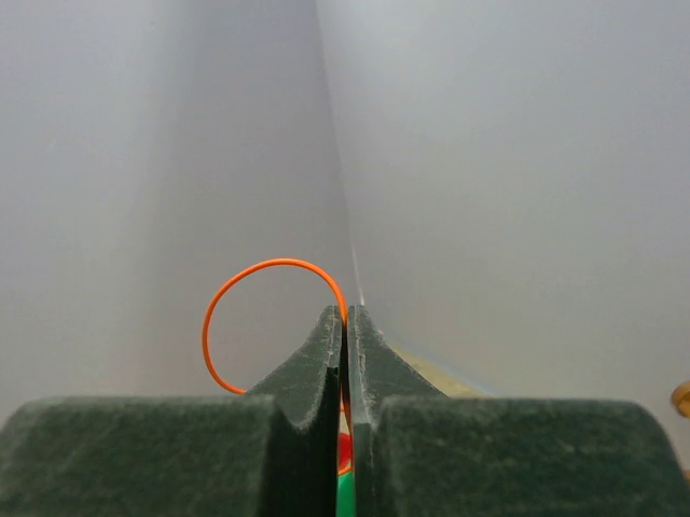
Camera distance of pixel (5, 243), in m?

0.642 meters

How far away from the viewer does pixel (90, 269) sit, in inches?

28.3 inches

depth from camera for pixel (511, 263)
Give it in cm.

71.2 centimeters

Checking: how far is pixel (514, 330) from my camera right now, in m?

0.758 meters

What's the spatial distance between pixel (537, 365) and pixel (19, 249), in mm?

793 millimeters

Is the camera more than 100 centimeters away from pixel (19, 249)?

Nope

